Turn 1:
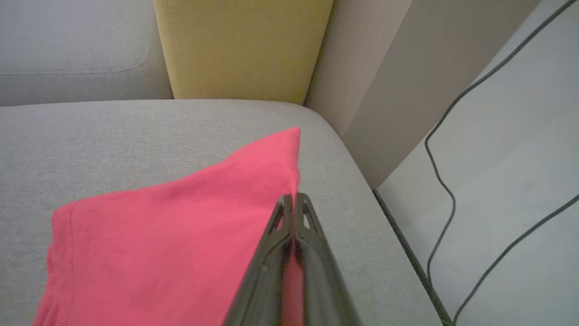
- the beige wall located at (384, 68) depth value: 37.5 cm
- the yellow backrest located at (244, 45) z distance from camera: 42.3 cm
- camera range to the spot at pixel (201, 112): 38.9 cm
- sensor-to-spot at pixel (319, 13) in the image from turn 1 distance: 42.8 cm
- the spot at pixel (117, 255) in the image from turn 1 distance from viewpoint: 18.4 cm
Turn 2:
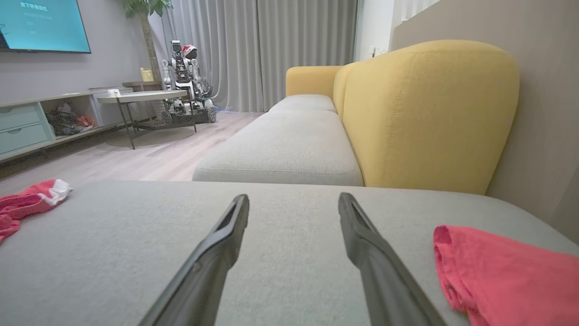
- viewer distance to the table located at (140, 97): 203.0 cm
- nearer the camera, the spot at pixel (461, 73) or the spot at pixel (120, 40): the spot at pixel (461, 73)
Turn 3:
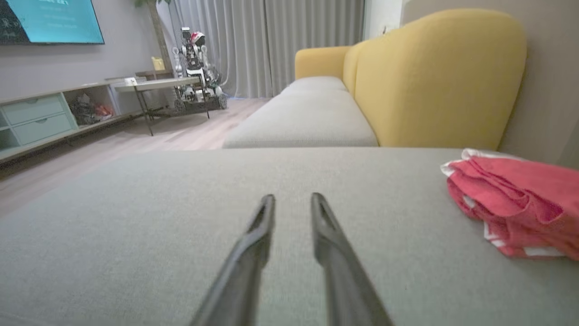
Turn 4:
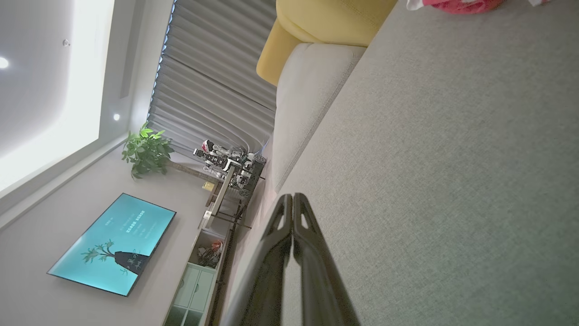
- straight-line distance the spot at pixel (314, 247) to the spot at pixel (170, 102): 461.5 cm
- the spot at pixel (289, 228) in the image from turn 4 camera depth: 8.2 cm
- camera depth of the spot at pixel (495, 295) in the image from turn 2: 21.9 cm
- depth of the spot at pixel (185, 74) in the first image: 44.1 cm
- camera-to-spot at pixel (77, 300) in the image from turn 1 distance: 16.7 cm
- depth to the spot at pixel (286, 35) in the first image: 43.4 cm
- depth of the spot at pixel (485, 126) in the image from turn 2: 52.4 cm
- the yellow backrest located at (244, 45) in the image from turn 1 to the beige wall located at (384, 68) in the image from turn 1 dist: 25.6 cm
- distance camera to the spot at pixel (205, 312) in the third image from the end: 6.5 cm
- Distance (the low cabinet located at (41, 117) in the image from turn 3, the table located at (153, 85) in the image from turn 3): 88.8 cm
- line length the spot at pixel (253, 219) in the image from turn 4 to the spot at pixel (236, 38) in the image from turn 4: 285.5 cm
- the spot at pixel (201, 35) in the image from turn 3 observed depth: 350.0 cm
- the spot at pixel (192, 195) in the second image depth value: 46.9 cm
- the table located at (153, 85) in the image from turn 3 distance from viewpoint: 211.8 cm
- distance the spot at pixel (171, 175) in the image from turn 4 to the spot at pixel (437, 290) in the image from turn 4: 409.9 cm
